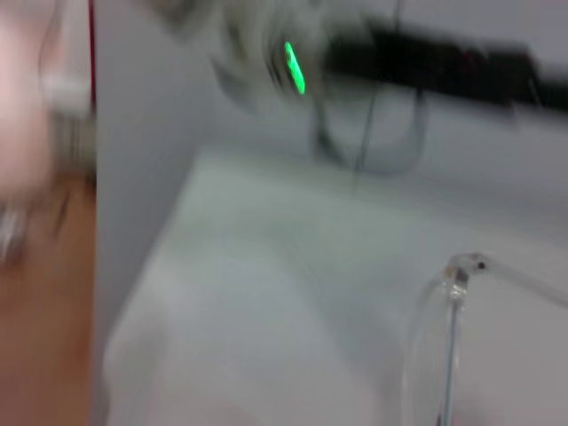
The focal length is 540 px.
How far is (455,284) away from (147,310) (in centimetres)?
31.3

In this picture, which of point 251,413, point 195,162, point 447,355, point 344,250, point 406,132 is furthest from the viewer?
point 406,132

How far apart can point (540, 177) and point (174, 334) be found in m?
0.622

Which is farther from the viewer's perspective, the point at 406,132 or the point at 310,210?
the point at 406,132

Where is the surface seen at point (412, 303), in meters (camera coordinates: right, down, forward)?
(0.118, 0.086, 0.520)

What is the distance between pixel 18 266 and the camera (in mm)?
1671

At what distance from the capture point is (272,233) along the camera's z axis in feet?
1.867

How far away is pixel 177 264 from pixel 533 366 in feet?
1.094

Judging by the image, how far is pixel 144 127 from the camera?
2.772 feet

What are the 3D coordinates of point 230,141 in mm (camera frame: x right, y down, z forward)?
(-82, -101, 740)

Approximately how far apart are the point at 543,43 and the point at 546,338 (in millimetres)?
402

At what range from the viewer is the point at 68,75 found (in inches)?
77.45

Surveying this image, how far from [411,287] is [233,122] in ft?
1.342

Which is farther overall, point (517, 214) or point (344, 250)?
point (517, 214)

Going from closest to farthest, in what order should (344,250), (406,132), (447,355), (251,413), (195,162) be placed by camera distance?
1. (251,413)
2. (447,355)
3. (344,250)
4. (195,162)
5. (406,132)

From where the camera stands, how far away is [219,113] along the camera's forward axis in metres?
0.819

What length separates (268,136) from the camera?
0.788 metres

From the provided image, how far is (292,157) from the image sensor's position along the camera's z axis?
73.1 centimetres

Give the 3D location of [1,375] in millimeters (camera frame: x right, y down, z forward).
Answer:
(-734, 411, 1379)

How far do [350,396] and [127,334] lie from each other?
6.93 inches

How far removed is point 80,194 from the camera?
1.996m

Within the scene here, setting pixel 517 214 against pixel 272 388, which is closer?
pixel 272 388

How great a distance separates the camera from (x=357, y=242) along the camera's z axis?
1.929 ft
